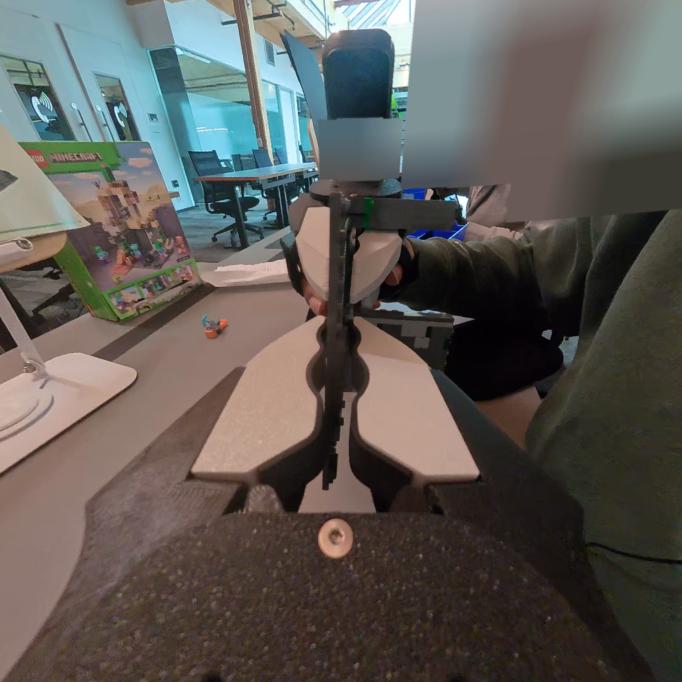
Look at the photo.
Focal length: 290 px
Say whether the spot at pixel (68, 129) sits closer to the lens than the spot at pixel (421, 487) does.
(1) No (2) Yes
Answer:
(1)
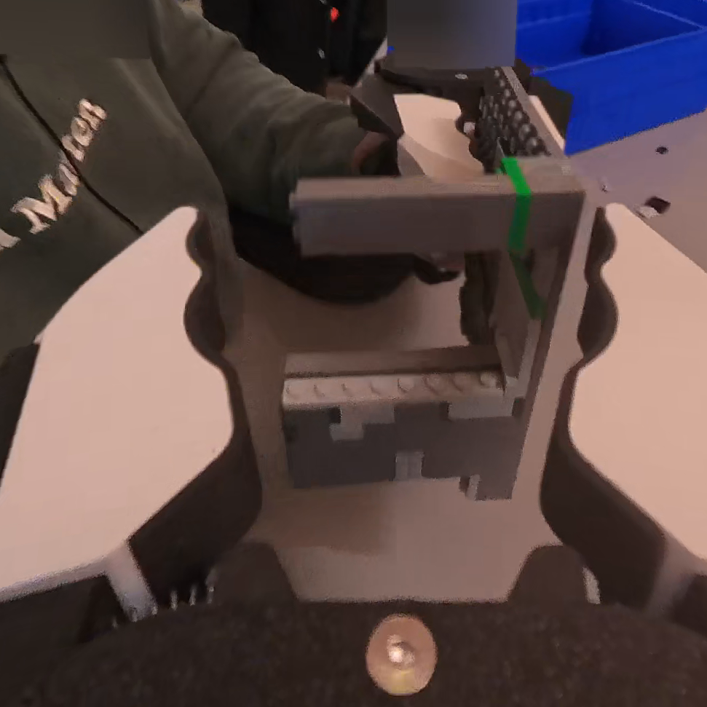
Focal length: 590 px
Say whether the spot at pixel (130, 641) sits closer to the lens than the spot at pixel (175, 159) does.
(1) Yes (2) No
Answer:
(1)
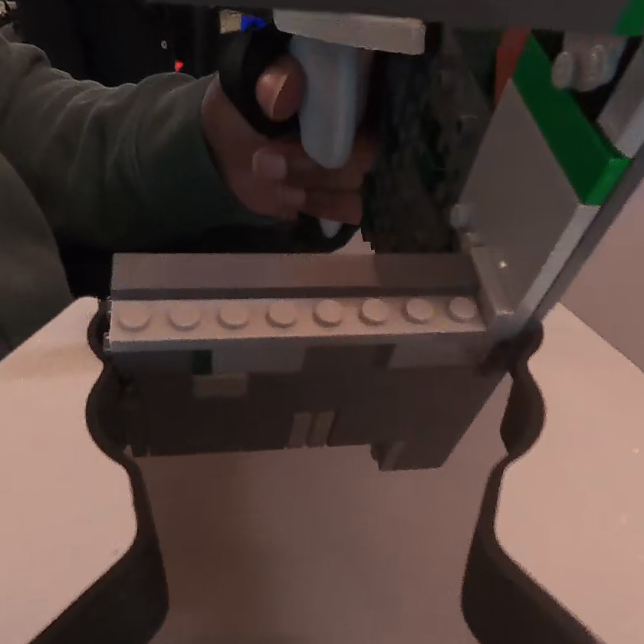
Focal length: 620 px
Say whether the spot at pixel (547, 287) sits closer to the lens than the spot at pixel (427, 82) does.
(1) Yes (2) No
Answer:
(1)
